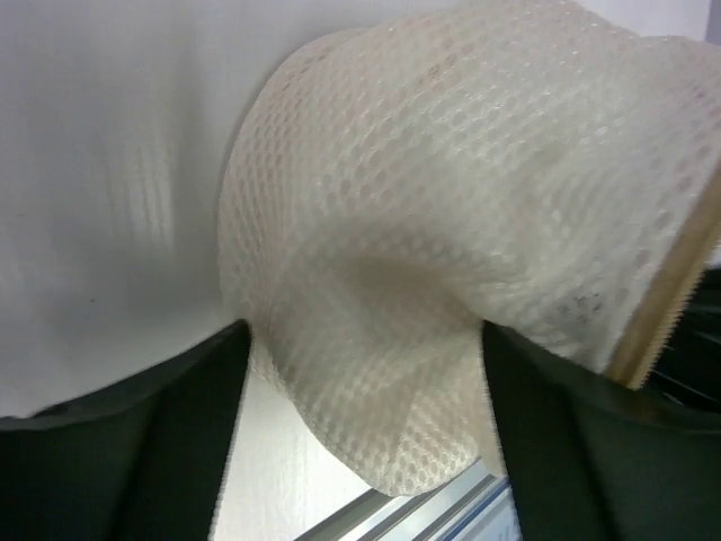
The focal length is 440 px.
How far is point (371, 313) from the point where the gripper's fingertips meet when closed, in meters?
0.024

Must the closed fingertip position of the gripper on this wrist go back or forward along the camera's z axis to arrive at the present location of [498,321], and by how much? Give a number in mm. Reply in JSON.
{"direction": "back", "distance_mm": 24}

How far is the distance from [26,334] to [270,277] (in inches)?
2.64

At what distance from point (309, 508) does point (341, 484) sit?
2.0cm

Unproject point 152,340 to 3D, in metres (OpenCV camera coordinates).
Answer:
(-0.069, 0.022, 0.142)

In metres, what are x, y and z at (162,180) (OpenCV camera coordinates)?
(-0.063, -0.028, 0.136)

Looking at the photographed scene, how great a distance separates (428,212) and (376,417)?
6.8 centimetres

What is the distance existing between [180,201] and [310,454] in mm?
124

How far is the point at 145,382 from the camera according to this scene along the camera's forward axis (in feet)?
0.304

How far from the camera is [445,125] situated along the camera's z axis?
0.371ft

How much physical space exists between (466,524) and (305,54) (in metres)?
0.310

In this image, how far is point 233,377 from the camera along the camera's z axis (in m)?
0.132

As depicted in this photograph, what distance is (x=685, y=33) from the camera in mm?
468

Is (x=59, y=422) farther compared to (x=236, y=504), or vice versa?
(x=236, y=504)

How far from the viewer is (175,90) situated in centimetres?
13.4

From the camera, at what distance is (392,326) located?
129 millimetres

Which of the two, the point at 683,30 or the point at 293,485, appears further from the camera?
the point at 683,30

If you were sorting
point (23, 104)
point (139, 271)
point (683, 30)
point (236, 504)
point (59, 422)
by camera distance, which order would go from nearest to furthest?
point (59, 422), point (23, 104), point (139, 271), point (236, 504), point (683, 30)

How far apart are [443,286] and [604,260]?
0.041 metres

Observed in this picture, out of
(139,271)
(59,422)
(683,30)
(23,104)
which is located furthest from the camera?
(683,30)

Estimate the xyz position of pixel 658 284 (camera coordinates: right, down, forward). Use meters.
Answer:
(0.068, 0.003, 0.101)

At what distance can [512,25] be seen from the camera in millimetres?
123

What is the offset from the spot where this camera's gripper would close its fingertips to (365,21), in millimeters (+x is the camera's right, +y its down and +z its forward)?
(1, -121, 30)

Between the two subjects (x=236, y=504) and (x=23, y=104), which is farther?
(x=236, y=504)

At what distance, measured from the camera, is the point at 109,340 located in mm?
133

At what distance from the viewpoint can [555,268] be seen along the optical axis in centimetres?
11.7

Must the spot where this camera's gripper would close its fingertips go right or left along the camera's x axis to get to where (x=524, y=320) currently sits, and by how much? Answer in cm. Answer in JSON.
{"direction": "right", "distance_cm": 4.5}
